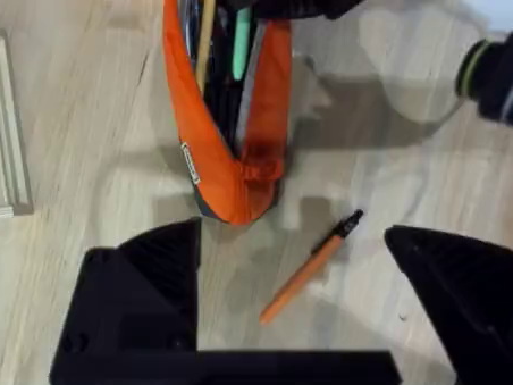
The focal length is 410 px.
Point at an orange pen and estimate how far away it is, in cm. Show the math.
Position in the image: (324, 253)
Endpoints: (261, 323), (360, 210)
Apparent size = √((360 - 261)² + (323 - 210)²) = 150 px
Real size ≈ 14.8 cm
Distance from the camera = focal length × real size / apparent size = 410 × 14.8 / 150 = 40.5 cm
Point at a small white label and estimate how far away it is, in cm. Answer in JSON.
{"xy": [185, 147], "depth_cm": 35.2}
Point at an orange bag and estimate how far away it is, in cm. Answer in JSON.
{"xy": [235, 181], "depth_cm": 32.4}
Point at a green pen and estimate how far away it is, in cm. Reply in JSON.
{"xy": [241, 47], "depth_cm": 33.6}
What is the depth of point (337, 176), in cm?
41.0
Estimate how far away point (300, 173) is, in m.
0.41
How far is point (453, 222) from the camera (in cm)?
40.7
